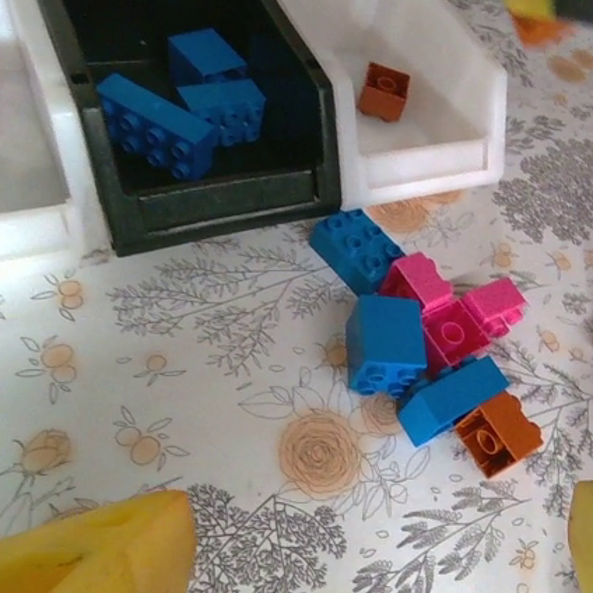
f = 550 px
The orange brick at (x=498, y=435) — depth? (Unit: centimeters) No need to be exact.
That's 26 centimeters.

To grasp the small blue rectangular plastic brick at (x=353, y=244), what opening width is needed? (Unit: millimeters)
Just about 47 millimeters.

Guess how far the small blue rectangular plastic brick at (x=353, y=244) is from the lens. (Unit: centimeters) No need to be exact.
Depth: 30 centimeters.

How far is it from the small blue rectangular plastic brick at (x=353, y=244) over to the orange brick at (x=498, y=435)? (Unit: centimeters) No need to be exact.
13 centimeters

